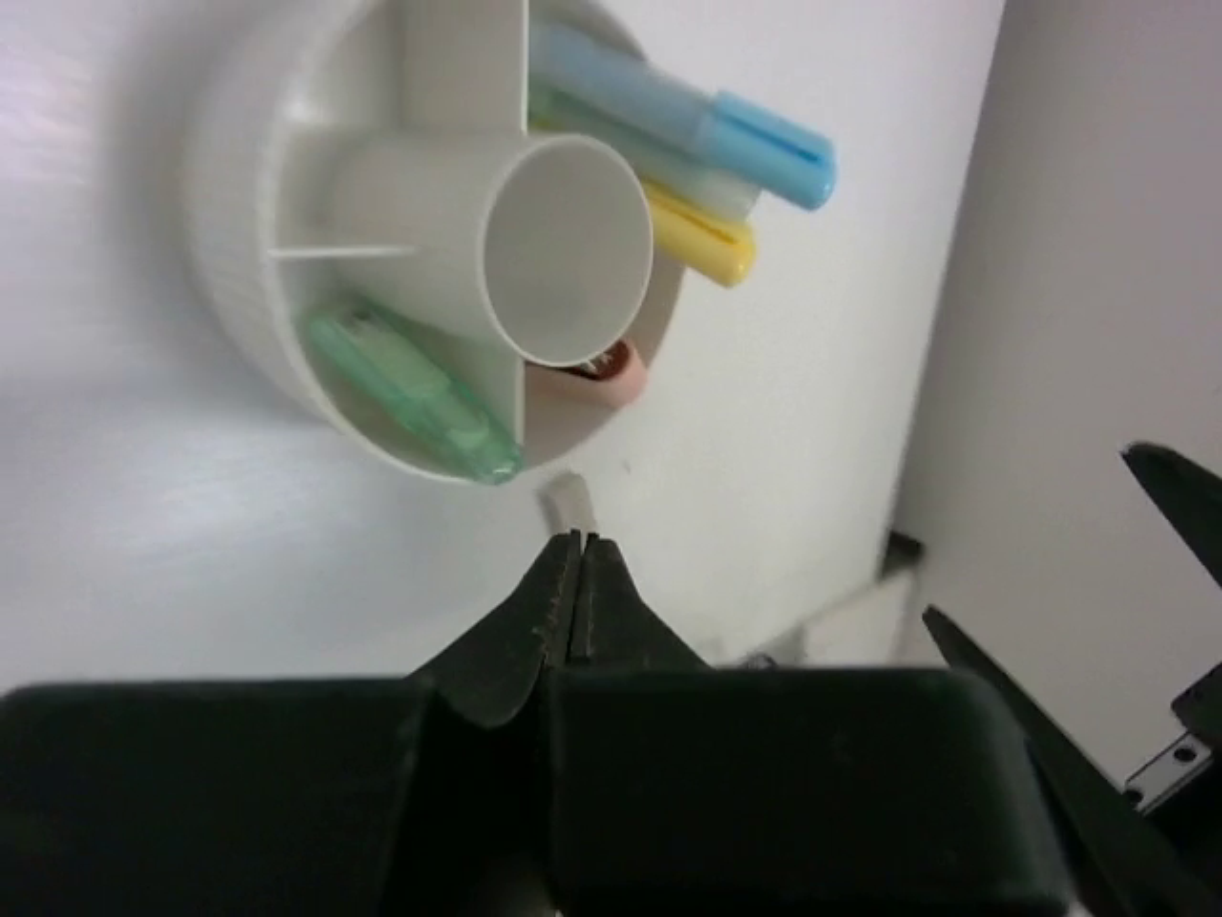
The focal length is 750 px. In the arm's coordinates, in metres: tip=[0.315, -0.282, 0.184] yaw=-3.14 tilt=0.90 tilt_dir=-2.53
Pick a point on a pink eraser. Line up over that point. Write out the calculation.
Pink eraser: at (621, 386)
Where the gripper would land: (361, 440)
Error right in the picture ≈ 0.092 m
Error up in the picture ≈ -0.003 m
Picture right, in the arm's axes = (cos(yaw), sin(yaw)) = (cos(-3.14), sin(-3.14)) = (-1.000, -0.002)
Picture up, in the arm's axes = (-sin(yaw), cos(yaw)) = (0.002, -1.000)
Move = error right × picture right + error up × picture up = 0.092 × (-1.000, -0.002) + (-0.003) × (0.002, -1.000) = (-0.092, 0.003) m
Goal = tip + move = (0.315, -0.282) + (-0.092, 0.003) = (0.223, -0.279) m
Distance to move = √((-0.092)² + 0.003²) = 0.092 m
Lined up before the move (within 0.02 m)? 0.092 ≥ 0.02, so no
